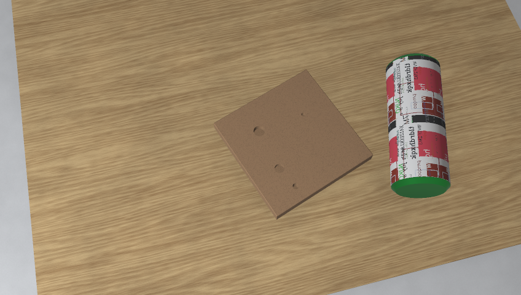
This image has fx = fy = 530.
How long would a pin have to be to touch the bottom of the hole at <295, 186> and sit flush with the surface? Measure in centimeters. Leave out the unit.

0.9

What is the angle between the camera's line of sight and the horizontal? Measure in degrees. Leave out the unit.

68

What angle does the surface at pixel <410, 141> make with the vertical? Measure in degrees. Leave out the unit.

60

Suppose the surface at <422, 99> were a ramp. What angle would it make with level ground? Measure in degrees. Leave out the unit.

1

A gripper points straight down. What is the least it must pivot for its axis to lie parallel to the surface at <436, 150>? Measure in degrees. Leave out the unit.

69

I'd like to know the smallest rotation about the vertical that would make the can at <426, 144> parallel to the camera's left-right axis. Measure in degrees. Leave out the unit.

87

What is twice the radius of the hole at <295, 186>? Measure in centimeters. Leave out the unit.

0.6

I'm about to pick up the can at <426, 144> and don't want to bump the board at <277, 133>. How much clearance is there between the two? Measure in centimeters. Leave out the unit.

1.6

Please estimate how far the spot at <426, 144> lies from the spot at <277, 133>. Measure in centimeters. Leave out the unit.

14.2

